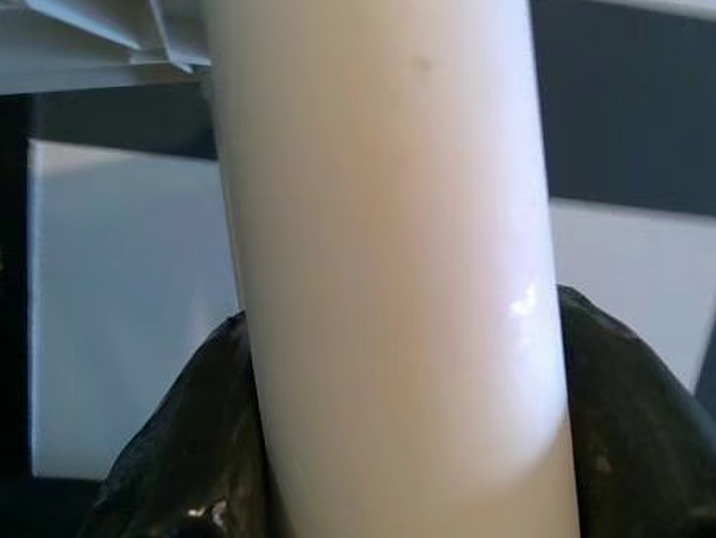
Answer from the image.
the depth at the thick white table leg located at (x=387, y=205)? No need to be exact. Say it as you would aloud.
six centimetres
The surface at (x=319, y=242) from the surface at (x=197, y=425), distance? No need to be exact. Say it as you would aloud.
two centimetres
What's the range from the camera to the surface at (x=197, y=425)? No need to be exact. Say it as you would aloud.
seven centimetres
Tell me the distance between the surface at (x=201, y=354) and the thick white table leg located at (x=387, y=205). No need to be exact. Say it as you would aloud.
three centimetres
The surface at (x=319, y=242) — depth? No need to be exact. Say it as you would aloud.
six centimetres
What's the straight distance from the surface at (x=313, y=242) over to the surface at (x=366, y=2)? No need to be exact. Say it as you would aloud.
two centimetres
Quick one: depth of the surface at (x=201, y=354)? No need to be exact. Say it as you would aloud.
seven centimetres
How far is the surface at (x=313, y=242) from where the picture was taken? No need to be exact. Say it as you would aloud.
six centimetres
